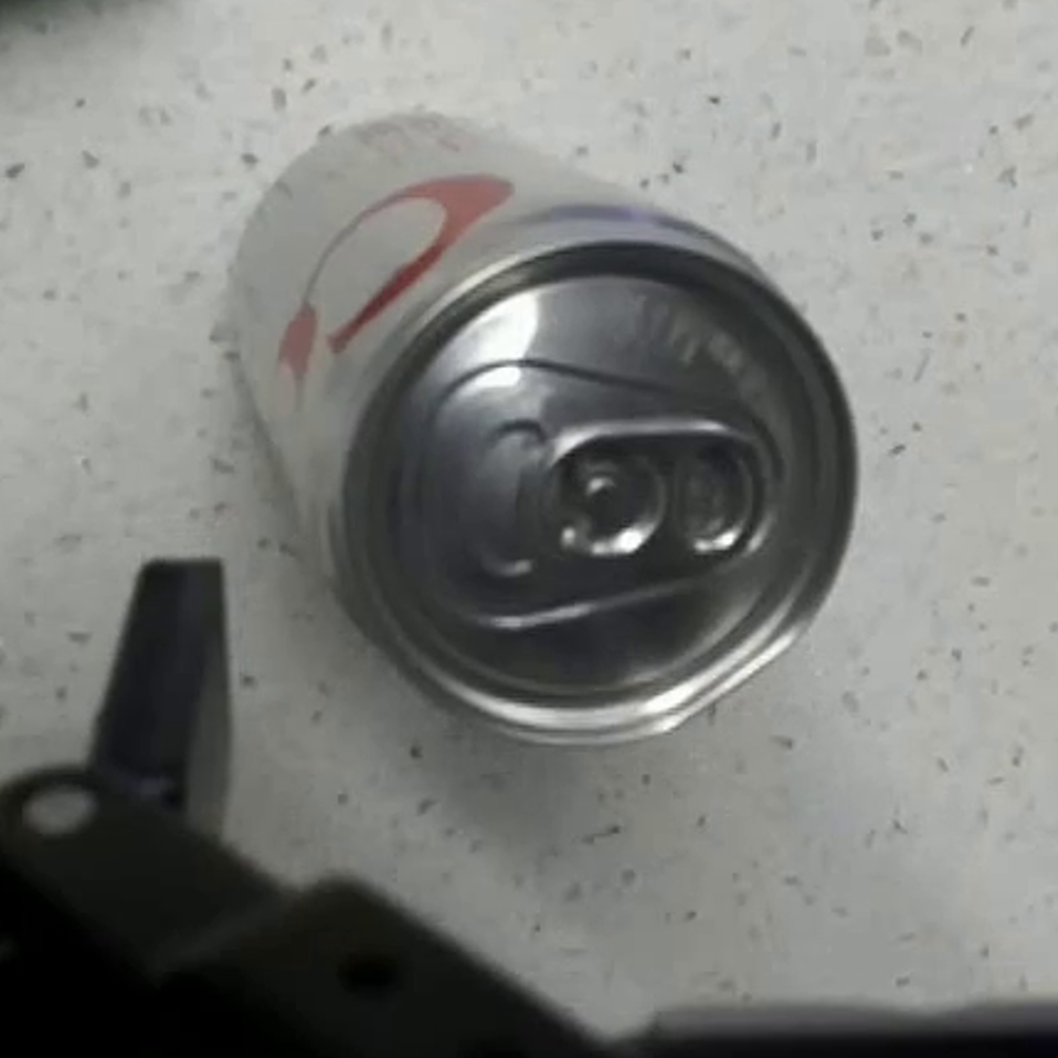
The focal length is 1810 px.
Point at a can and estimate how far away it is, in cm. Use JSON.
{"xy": [538, 381], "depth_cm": 17.4}
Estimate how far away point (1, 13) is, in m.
0.260
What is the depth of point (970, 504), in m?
0.311
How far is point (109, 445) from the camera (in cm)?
28.1
